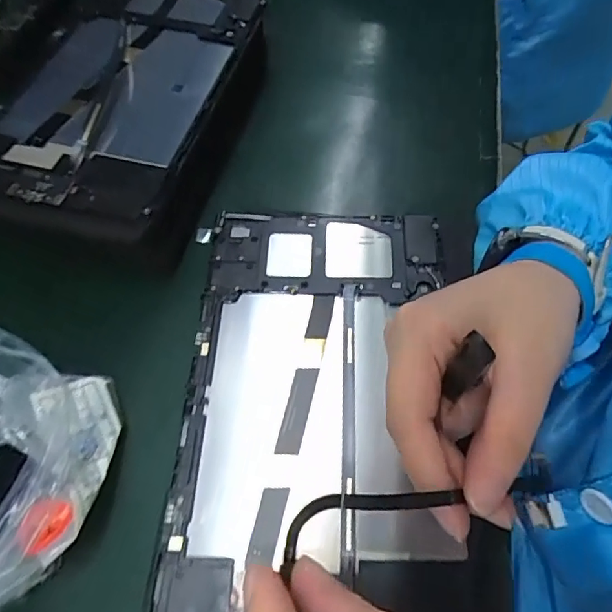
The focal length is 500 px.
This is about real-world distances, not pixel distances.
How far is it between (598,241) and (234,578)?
0.24m

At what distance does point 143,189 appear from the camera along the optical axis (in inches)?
12.29

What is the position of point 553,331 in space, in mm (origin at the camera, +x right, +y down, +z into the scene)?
(98, 9, 195)

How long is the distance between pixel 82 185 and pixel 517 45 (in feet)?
2.09

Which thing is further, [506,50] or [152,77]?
[506,50]

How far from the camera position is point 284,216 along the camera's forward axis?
0.34 m

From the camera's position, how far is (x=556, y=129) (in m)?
0.84

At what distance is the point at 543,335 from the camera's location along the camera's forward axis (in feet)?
0.63

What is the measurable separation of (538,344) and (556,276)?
3.9 centimetres

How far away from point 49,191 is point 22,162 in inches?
1.36

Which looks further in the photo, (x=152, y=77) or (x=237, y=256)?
(x=152, y=77)

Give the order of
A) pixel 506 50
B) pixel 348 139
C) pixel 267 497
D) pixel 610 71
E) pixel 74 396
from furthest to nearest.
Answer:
pixel 610 71 → pixel 506 50 → pixel 348 139 → pixel 74 396 → pixel 267 497

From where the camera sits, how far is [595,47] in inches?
27.32

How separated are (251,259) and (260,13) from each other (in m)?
0.23

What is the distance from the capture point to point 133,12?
1.290 ft

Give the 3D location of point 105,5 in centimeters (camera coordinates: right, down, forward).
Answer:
(-16.5, -24.7, 39.3)

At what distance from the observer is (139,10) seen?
394 mm

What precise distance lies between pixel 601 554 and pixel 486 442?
16.3 centimetres

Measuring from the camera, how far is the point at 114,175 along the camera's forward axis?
32.0 centimetres

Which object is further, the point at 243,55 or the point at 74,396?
the point at 243,55

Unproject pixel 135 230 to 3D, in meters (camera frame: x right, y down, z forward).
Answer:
(-0.103, -0.048, 0.307)

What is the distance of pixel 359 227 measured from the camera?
33.0cm

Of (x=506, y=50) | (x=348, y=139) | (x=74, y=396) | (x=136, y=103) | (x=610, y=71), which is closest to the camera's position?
(x=74, y=396)
